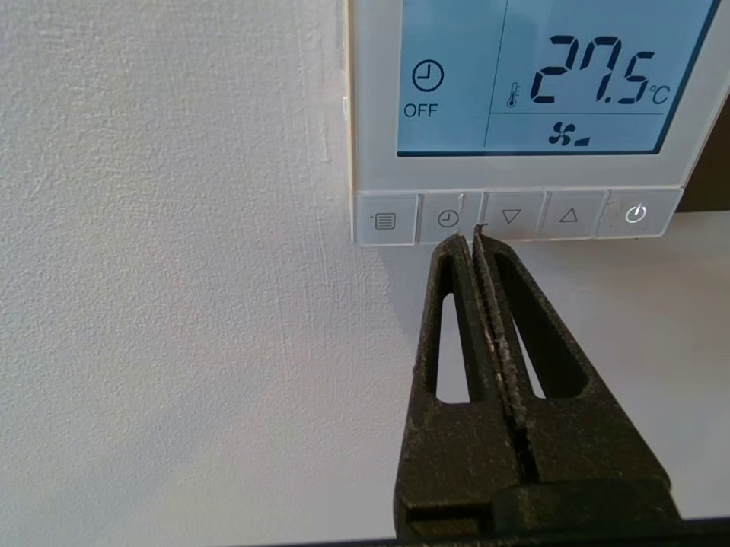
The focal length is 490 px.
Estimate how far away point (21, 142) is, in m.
0.119
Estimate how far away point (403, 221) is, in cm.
12.2
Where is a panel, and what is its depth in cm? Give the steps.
Pixel: (522, 176)
Edge pixels: (352, 123), (714, 123)
Size in pixels = 714 - 352 = 362 px
Physical size ~ 8.8 cm
Distance from the camera = focal length * physical size / size in pixels = 490 * 8.8 / 362 = 11.9 cm
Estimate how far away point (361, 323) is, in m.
0.169
